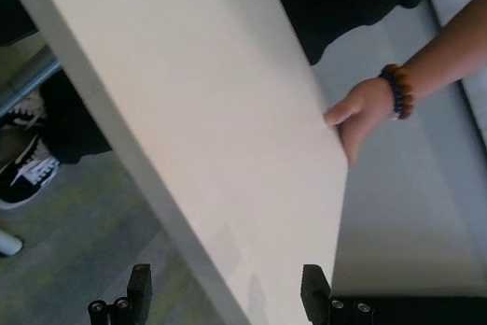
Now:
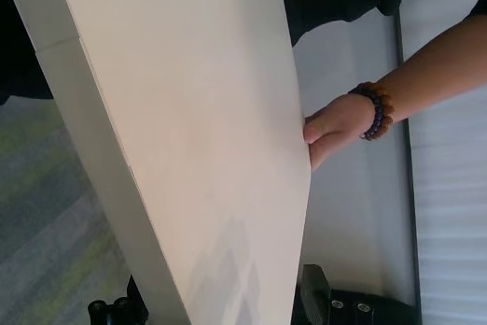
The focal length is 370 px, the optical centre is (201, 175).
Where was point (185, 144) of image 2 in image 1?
[182, 139]
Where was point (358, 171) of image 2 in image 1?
[428, 166]
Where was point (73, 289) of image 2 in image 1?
[160, 322]
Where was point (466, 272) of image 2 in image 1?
out of view
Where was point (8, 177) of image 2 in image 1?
[91, 226]
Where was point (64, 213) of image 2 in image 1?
[143, 252]
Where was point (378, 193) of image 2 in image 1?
[457, 185]
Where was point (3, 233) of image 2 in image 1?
[92, 275]
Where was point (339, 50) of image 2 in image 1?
[378, 51]
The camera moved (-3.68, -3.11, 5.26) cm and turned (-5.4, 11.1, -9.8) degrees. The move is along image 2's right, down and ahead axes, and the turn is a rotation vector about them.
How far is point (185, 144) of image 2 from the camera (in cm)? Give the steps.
Same point in image 1: (182, 139)
Lens distortion: small
Without the rotation = (182, 139) rotated by (5.4, -11.1, 9.8) degrees = (118, 93)
Disparity in x = 118 - 185 = -67 px
Pixels from centre = 118 - 201 = -83 px
Depth = (focal length × move right - pixels from centre × move ahead) / disparity = (370 × (-3.68) - (-83) × 5.26) / (-67) = (-1361.6 - (-436.58)) / (-67) = -925.02 / (-67) = 13.8 cm
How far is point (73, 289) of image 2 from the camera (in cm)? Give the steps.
Same point in image 1: (160, 322)
Lens distortion: small
Without the rotation = (160, 322) rotated by (5.4, -11.1, 9.8) degrees = (65, 274)
Disparity in y = 274 - 289 = -15 px
Pixels from centre = 274 - 175 = 99 px
Depth = (focal length × move down - pixels from centre × move ahead) / disparity = (370 × (-3.11) - 99 × 5.26) / (-15) = (-1150.7 - 520.74) / (-15) = -1671.44 / (-15) = 111.4 cm
